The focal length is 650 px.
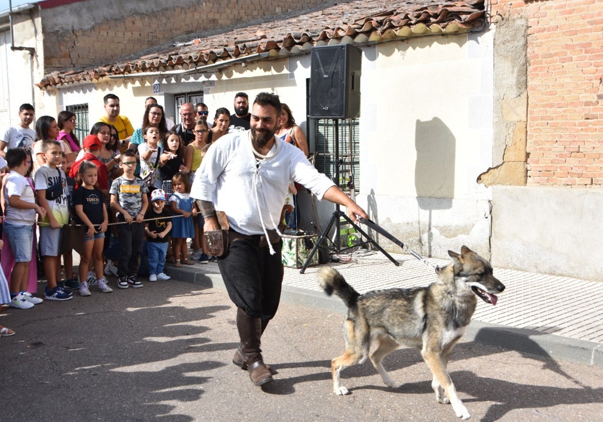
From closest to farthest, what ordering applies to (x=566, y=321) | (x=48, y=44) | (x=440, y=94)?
(x=566, y=321) < (x=440, y=94) < (x=48, y=44)

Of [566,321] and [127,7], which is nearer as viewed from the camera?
[566,321]

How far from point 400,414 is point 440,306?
2.50ft

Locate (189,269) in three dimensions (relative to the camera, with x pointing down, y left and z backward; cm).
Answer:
(79, 152, -887)

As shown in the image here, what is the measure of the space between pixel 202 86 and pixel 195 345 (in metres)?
8.37

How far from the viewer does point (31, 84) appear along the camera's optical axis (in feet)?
56.7

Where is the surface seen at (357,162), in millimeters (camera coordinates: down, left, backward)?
(-822, -938, -11004)

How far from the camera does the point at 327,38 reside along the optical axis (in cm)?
1033

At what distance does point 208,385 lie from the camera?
15.8 ft

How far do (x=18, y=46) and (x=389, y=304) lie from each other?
15538 mm

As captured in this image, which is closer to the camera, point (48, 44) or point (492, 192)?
point (492, 192)

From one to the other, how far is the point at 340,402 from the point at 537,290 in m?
3.73

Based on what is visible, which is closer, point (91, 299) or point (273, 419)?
point (273, 419)

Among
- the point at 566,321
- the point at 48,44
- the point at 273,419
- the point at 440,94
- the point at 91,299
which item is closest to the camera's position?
the point at 273,419

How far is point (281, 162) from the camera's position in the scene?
198 inches

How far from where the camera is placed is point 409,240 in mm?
9623

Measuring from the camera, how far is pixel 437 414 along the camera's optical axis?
4305 millimetres

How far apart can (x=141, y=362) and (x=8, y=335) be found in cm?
161

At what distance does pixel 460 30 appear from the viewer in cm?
884

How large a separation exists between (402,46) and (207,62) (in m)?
4.30

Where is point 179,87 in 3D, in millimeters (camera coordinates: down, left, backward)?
(-2593, 2561, -13797)

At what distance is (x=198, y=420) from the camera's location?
13.8 feet

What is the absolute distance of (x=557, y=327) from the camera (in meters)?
5.78
